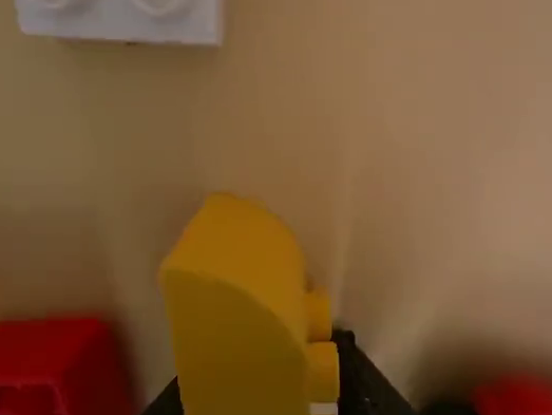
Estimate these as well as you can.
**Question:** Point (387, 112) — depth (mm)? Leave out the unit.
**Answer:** 77

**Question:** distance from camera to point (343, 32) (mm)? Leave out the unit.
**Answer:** 73

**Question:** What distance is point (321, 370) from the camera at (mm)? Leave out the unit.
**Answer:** 70

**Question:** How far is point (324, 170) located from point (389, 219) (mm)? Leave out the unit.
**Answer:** 17

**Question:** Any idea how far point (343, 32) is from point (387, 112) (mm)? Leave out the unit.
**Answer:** 16

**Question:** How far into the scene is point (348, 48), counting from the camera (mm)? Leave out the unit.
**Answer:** 74

